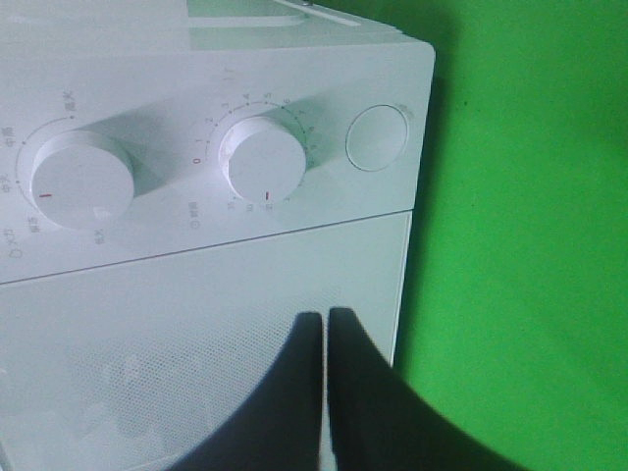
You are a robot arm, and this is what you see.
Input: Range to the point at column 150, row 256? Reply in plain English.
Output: The point at column 150, row 256 lies at roughly 23.4 centimetres from the camera.
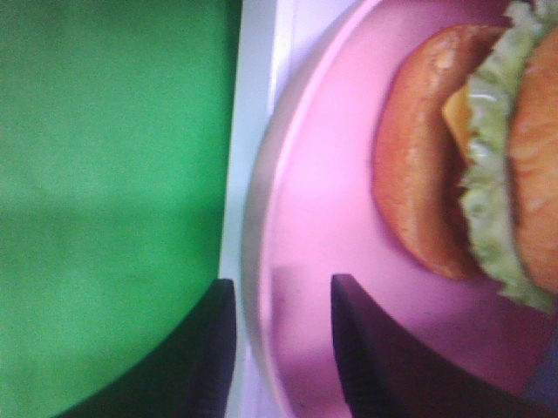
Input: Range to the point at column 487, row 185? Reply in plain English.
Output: The point at column 487, row 185 lies at roughly 15.9 centimetres from the camera.
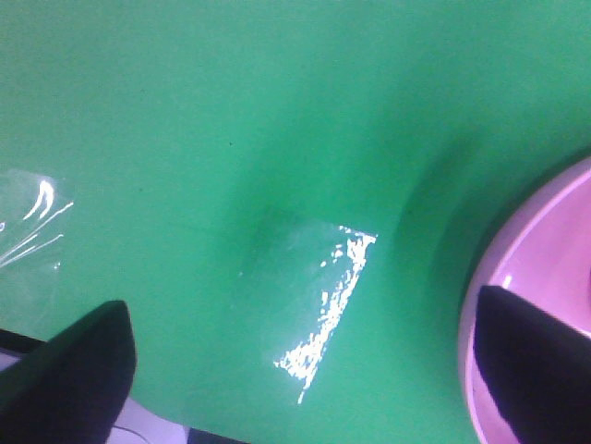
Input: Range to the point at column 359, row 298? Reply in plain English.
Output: The point at column 359, row 298 lies at roughly 23.2 centimetres from the camera.
